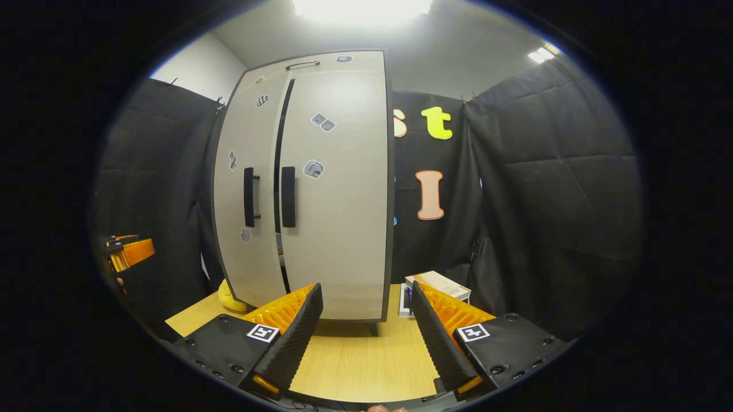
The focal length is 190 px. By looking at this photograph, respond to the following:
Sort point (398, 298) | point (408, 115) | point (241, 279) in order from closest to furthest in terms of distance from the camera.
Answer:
point (241, 279)
point (398, 298)
point (408, 115)

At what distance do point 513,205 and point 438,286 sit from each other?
545 mm

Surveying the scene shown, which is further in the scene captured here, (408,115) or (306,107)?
(408,115)

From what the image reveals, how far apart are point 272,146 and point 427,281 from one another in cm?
78.2

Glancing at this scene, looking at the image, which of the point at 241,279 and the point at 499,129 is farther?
the point at 499,129

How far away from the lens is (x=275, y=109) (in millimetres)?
321

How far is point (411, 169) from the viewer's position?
3.066 feet

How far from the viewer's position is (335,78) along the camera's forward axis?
1.076ft

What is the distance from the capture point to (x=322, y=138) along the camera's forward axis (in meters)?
0.348

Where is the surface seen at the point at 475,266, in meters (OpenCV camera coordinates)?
(0.645, 0.383, 0.896)

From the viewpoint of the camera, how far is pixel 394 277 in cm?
94.3

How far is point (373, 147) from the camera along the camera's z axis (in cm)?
37.6

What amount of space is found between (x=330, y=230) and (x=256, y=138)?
29.9cm

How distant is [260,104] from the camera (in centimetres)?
32.4

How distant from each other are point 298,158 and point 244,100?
0.998 feet

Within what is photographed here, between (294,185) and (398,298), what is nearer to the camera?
(294,185)

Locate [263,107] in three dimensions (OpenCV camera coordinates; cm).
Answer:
(-25.1, -28.2, 32.3)

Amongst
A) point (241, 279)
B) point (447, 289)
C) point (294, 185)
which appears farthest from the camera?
point (447, 289)

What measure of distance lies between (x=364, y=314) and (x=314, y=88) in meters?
0.671

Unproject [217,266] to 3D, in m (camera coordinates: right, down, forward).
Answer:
(-0.787, 0.337, 0.677)

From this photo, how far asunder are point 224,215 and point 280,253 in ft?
0.681

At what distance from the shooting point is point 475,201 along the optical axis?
944mm

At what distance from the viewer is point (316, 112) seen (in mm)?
336
